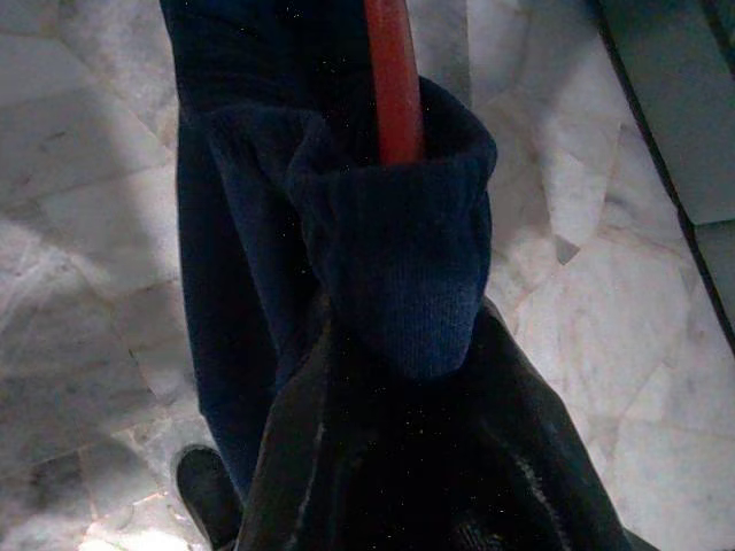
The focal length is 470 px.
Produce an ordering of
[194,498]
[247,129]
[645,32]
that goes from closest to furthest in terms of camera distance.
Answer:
1. [247,129]
2. [194,498]
3. [645,32]

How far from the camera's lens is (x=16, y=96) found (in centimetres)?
59.5

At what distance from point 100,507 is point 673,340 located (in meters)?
1.010

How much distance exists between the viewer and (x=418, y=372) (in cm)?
6.0

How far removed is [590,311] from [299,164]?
905mm

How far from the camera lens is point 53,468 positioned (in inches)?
22.06

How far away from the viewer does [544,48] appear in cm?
88.1

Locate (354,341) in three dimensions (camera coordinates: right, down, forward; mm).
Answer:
(-2, 9, 63)

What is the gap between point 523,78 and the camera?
33.85 inches

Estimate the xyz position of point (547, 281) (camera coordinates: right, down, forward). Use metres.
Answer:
(0.320, 0.014, 0.841)

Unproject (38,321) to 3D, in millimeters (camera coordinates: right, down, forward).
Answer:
(-413, 60, 574)

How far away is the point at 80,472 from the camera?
0.568 meters

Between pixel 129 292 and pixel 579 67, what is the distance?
0.891 metres

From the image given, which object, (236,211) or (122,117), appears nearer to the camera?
(236,211)

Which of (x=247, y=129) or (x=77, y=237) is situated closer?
(x=247, y=129)

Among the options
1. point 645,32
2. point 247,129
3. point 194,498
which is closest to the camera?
point 247,129

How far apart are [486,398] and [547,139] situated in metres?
0.907

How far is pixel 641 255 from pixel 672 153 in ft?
0.653

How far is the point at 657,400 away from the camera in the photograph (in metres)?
0.894

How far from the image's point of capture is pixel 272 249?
9.7 cm

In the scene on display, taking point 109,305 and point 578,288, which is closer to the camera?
point 109,305

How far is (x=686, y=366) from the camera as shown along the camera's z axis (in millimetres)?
923

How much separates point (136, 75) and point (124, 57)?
0.028 metres
